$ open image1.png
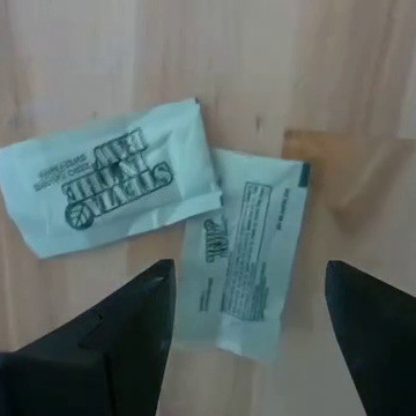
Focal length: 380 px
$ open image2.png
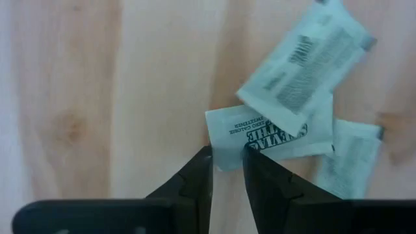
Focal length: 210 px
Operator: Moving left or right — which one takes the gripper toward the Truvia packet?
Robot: Right.
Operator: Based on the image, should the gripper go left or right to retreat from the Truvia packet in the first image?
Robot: Right.
